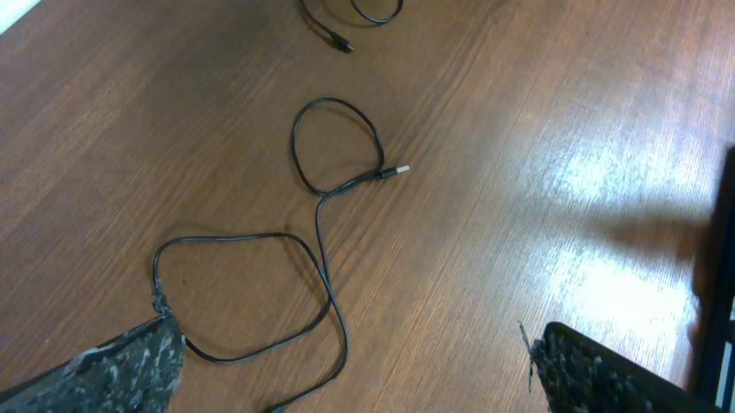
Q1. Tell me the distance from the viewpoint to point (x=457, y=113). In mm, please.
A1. 399 mm from the camera.

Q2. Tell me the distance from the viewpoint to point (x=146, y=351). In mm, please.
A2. 78 mm from the camera.

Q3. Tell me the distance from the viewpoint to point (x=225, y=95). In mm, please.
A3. 374 mm from the camera.

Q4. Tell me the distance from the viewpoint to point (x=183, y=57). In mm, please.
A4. 381 mm from the camera.

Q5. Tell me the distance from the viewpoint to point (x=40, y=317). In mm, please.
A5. 296 mm from the camera.

